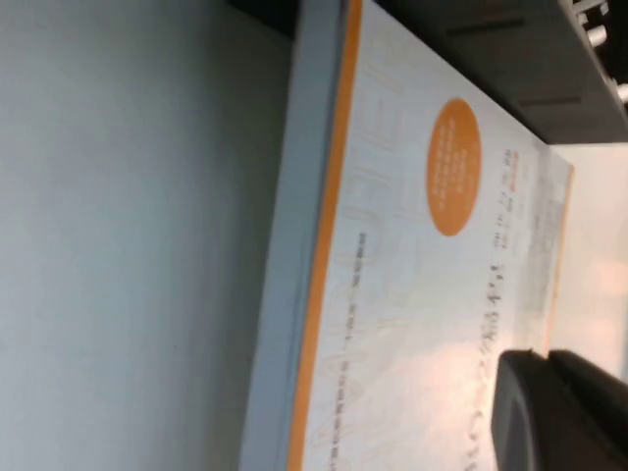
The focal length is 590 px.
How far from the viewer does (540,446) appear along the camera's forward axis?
0.261 ft

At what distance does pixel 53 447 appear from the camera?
15.8 centimetres

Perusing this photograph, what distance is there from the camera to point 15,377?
0.15 metres

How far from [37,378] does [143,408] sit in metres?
0.04

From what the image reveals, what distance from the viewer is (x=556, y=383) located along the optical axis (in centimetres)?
9.6

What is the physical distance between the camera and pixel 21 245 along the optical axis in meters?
0.15

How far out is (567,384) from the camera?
0.10 meters

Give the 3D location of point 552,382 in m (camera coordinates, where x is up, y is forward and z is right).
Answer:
(-0.022, 0.096, 0.039)

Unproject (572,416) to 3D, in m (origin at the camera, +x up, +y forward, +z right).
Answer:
(-0.025, 0.086, 0.038)

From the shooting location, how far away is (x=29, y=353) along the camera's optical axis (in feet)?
0.50

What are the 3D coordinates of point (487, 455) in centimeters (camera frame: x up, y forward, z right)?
(-10.7, 30.2, 8.9)

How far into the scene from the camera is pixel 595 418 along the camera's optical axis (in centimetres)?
8.7

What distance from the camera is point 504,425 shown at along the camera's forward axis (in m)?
0.11

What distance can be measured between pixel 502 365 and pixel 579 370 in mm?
13
